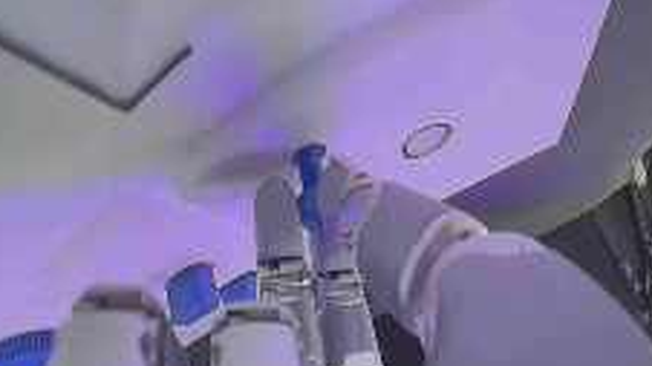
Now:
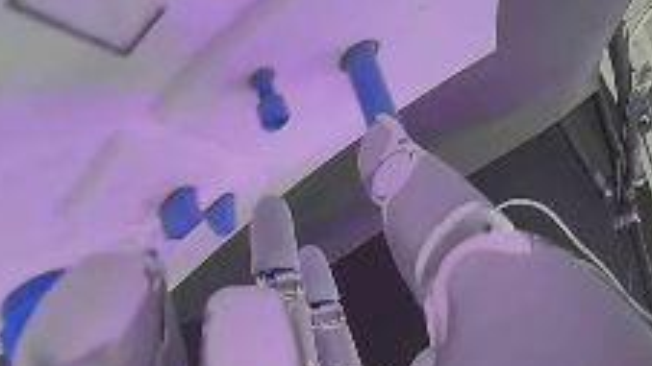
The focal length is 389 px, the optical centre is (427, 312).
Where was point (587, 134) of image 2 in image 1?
[617, 225]
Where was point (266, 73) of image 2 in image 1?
[316, 150]
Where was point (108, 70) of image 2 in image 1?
[100, 124]
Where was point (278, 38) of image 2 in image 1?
[335, 111]
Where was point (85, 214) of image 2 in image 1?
[77, 281]
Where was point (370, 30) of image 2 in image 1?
[444, 112]
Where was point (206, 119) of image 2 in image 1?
[233, 193]
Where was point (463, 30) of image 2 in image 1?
[534, 118]
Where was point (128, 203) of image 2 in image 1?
[131, 274]
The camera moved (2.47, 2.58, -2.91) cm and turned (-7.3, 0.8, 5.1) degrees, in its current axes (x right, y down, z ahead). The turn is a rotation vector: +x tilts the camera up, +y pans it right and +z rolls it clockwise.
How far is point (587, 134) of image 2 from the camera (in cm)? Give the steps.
Same point in image 1: (617, 225)
Lens distortion: too large to triangulate
Estimated depth ~ 68.3 cm
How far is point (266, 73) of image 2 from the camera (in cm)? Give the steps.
Same point in image 1: (316, 150)
Lens distortion: too large to triangulate
Estimated depth ~ 14.5 cm
